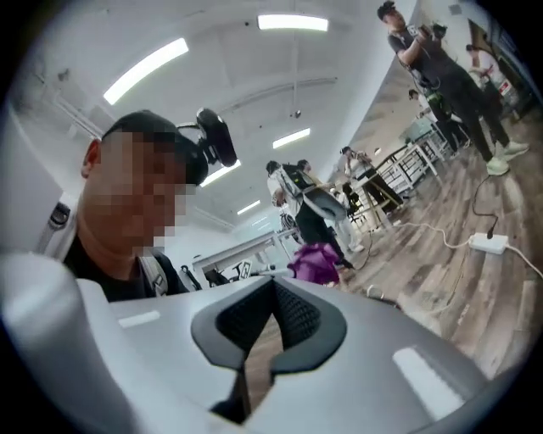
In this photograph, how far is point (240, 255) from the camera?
1100 millimetres

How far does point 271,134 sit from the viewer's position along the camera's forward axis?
3.69 m

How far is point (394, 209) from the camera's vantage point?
5.672ft

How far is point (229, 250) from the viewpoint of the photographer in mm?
1015

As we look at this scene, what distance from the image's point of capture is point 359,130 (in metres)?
2.94

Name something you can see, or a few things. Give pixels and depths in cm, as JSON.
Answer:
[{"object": "cloth", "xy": [316, 262], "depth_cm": 24.6}]

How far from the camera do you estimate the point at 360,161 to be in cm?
198.9

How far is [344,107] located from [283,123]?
1882mm

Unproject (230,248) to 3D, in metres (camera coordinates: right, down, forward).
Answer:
(-0.369, 0.288, 1.021)

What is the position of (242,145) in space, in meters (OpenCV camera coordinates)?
(-0.984, -2.101, 3.570)

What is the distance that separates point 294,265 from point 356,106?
14.406 ft

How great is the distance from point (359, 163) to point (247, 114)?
9.118 feet

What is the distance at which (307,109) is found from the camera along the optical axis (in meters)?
3.12

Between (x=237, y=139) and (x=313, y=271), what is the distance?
12.904ft

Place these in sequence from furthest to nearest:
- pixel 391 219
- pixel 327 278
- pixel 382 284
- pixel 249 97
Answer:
pixel 249 97 > pixel 391 219 > pixel 382 284 > pixel 327 278

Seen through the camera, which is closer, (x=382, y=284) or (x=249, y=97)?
(x=382, y=284)

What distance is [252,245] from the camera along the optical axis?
3.871 ft

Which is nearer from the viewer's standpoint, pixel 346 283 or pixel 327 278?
pixel 327 278
